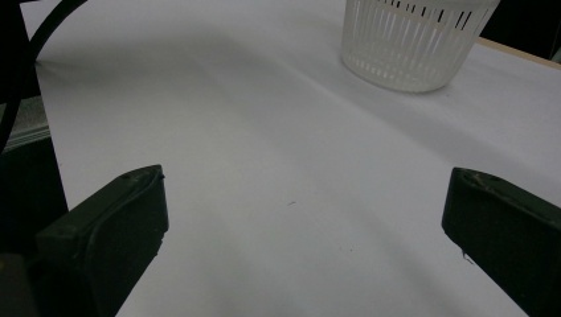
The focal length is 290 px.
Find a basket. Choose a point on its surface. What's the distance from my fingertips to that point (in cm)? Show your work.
Where the fingertips would meet: at (302, 175), depth ≈ 11.2 cm
Basket: at (413, 42), depth ≈ 26.2 cm
Forward = object depth − fingertip depth = 26.2 − 11.2 = 15.0 cm
Right of the fingertips ≈ 11.3 cm
Down from the fingertips ≈ -11.2 cm
Total distance = √(forward² + right² + down²) = √(15.0² + 11.3² + (-11.2)²) = 21.9 cm
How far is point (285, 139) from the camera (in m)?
0.237
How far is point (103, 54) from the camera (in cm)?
34.1
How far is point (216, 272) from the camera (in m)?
0.153
